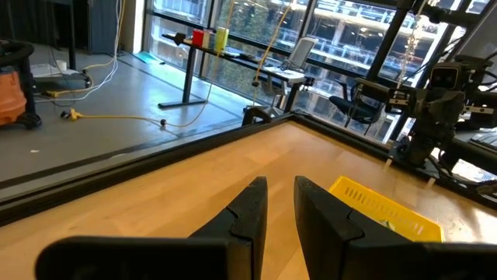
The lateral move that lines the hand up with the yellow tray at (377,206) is nineteen centimetres right.
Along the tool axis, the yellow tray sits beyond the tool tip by twenty-four centimetres.
